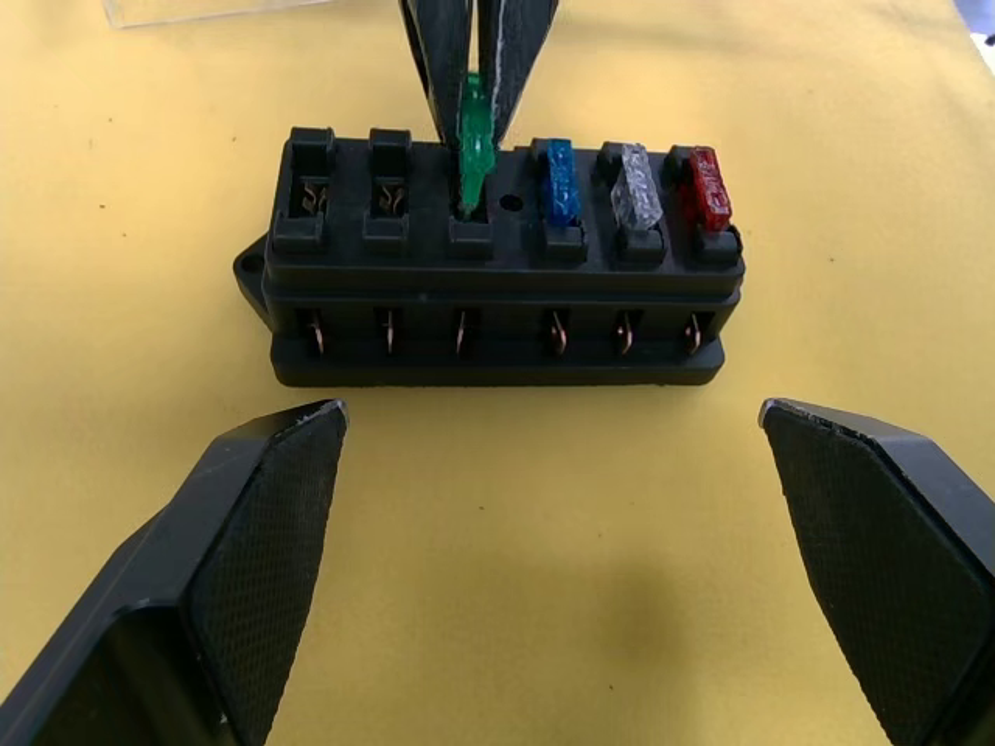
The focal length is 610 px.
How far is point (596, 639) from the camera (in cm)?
10.4
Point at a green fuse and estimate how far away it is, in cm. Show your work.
Pixel: (474, 117)
Endpoints: (478, 73), (478, 204)
Size in the image = 204 - 73 = 131 px
Physical size ≈ 2.1 cm
Depth = focal length * physical size / size in the image = 610 * 2.1 / 131 = 9.8 cm
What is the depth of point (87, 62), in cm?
17.0
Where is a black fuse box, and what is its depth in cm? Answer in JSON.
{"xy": [381, 288], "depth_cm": 11.1}
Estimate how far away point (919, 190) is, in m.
0.179
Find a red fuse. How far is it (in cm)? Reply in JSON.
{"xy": [709, 190], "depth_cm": 11.8}
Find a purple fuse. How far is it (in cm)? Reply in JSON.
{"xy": [562, 179], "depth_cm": 11.4}
